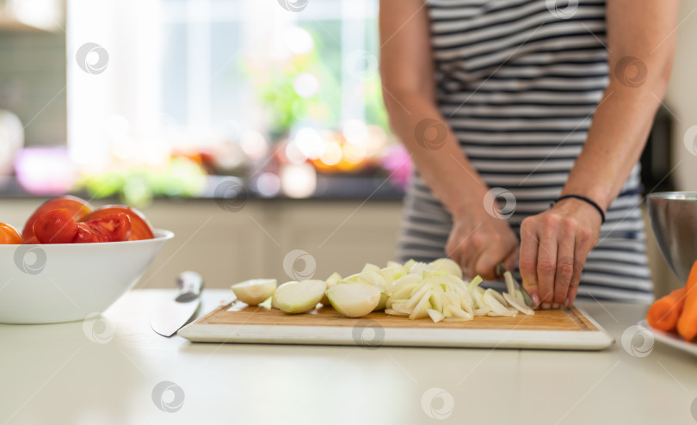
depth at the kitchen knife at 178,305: 115.8 centimeters
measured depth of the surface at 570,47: 137.9 centimeters
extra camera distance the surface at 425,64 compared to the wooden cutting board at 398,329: 52.2 centimeters
